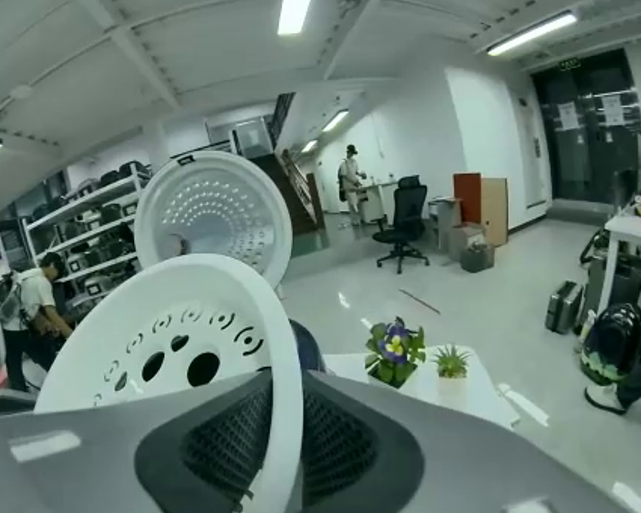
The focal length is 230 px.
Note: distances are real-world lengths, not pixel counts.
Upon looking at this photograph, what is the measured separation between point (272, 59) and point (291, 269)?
2854mm

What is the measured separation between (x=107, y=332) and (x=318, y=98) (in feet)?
15.95

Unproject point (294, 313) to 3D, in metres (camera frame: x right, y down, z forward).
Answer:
(-0.260, 0.589, 2.319)

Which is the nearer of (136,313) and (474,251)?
(136,313)

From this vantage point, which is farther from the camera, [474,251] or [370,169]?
[370,169]

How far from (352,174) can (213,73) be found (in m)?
3.17

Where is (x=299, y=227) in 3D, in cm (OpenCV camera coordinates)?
(-48.1, -68.3, 522.8)

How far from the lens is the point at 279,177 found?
6.17 metres

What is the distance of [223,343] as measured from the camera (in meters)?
0.13

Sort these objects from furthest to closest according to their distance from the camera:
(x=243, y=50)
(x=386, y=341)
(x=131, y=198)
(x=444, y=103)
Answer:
(x=444, y=103)
(x=131, y=198)
(x=243, y=50)
(x=386, y=341)

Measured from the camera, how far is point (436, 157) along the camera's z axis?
3014mm

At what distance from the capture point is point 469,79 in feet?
7.86

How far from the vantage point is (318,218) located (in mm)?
5074

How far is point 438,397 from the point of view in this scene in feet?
1.03

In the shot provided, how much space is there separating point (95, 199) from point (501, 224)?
529.1 cm

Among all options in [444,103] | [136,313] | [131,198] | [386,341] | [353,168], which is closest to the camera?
[136,313]

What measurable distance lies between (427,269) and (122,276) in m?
3.96

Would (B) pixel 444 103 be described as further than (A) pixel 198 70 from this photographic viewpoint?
Yes

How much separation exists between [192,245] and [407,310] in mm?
1970

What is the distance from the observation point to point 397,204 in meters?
3.06

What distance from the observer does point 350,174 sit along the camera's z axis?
461.5 cm

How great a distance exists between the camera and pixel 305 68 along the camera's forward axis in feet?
8.79

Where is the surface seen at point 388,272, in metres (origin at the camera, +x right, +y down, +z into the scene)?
(0.838, 0.192, 2.796)
